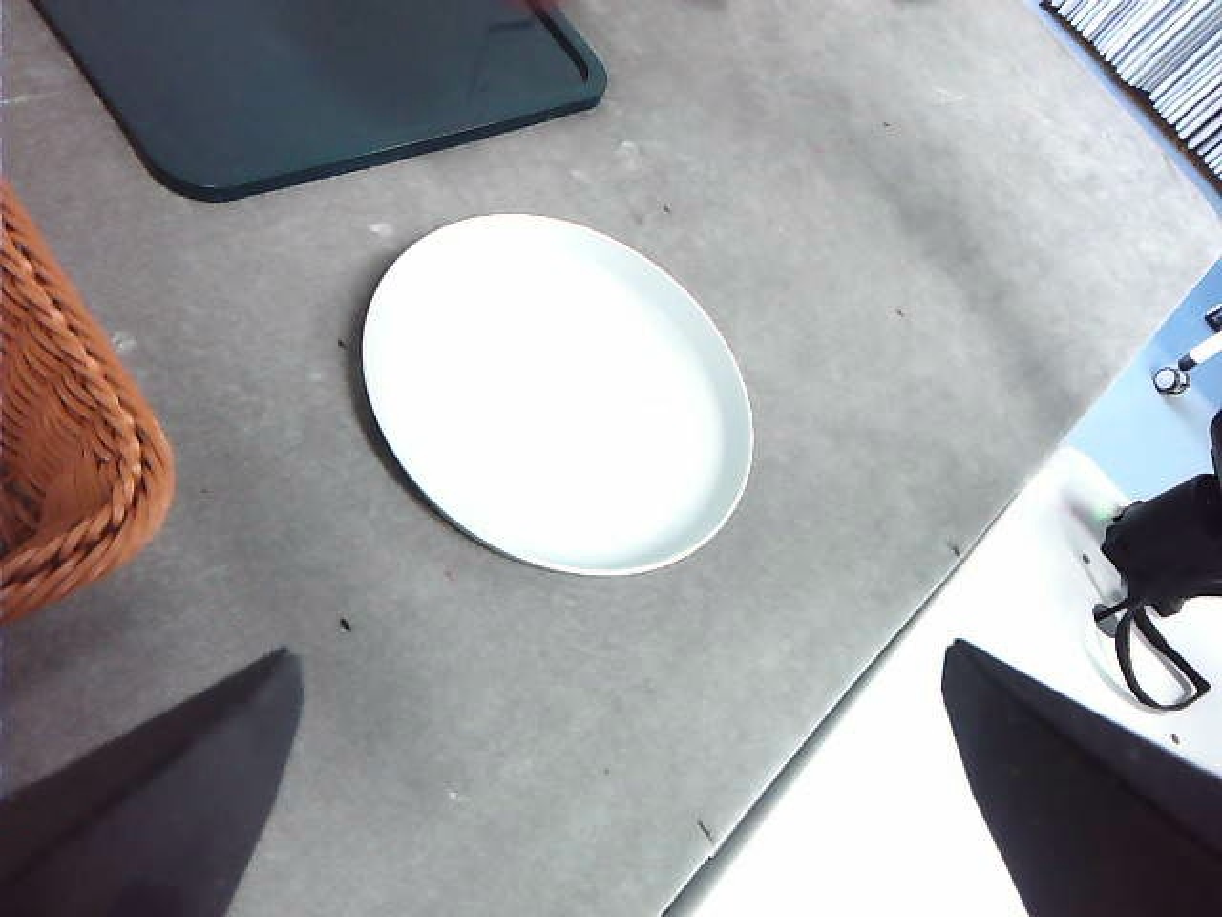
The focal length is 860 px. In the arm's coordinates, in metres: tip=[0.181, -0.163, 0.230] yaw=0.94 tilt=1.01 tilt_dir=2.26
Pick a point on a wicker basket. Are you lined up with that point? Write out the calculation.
Wicker basket: at (86, 463)
Spot straight below the gripper: (392, 893)
Offset right in the picture ≈ -0.115 m
Offset up in the picture ≈ 0.102 m
Picture right, in the arm's axes = (cos(yaw), sin(yaw)) = (cos(0.94), sin(0.94)) = (0.590, 0.808)
Picture up, in the arm's axes = (-sin(yaw), cos(yaw)) = (-0.808, 0.590)
Move = offset right × picture right + offset up × picture up = -0.115 × (0.590, 0.808) + 0.102 × (-0.808, 0.590) = (-0.150, -0.033) m
New position = tip + move = (0.181, -0.163) + (-0.150, -0.033) = (0.031, -0.196) m
Length of the move = √((-0.150)² + (-0.033)²) = 0.154 m
Lined up (within 0.02 m)? 0.154 ≥ 0.02, so no
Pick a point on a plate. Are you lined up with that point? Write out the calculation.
Plate: at (558, 396)
Spot straight below the gripper: (392, 893)
Offset right in the picture ≈ 0.042 m
Offset up in the picture ≈ 0.208 m
Picture right, in the arm's axes = (cos(yaw), sin(yaw)) = (cos(0.94), sin(0.94)) = (0.590, 0.808)
Picture up, in the arm's axes = (-sin(yaw), cos(yaw)) = (-0.808, 0.590)
Move = offset right × picture right + offset up × picture up = 0.042 × (0.590, 0.808) + 0.208 × (-0.808, 0.590) = (-0.143, 0.157) m
New position = tip + move = (0.181, -0.163) + (-0.143, 0.157) = (0.038, -0.006) m
Length of the move = √((-0.143)² + 0.157²) = 0.212 m
Lined up (within 0.02 m)? 0.212 ≥ 0.02, so no
